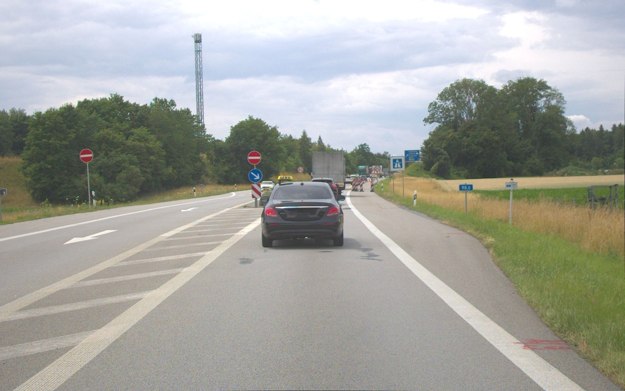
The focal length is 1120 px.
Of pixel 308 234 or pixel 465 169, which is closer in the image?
pixel 308 234

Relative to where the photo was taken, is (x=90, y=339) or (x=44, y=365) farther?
(x=90, y=339)

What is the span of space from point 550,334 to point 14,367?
508cm

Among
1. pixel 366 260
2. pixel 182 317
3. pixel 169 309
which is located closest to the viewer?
pixel 182 317

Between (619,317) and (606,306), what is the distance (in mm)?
673

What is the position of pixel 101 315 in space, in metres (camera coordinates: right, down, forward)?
(-2.30, 1.36, 12.31)

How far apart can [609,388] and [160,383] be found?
3.31 metres

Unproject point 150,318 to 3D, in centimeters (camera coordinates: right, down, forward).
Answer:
(-172, 136, 1206)

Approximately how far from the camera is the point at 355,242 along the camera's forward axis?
25774 mm

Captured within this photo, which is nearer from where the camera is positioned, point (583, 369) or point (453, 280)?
point (583, 369)

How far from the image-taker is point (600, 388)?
321 inches

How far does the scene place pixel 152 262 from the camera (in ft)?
65.4

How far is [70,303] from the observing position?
13463 millimetres

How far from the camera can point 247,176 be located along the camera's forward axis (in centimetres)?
6153

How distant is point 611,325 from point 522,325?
1.63 metres

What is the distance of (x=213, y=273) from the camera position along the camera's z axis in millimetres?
17709

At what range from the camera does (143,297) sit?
14.1 meters

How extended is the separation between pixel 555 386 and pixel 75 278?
10.4 meters

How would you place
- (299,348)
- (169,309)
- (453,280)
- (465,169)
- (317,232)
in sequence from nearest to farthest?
(299,348) → (169,309) → (453,280) → (317,232) → (465,169)

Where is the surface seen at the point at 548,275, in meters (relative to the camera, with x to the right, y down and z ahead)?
(3.43, 1.20, 16.10)

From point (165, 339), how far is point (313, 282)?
5.93 meters

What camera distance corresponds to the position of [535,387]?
26.6ft

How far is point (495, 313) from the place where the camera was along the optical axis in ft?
41.7
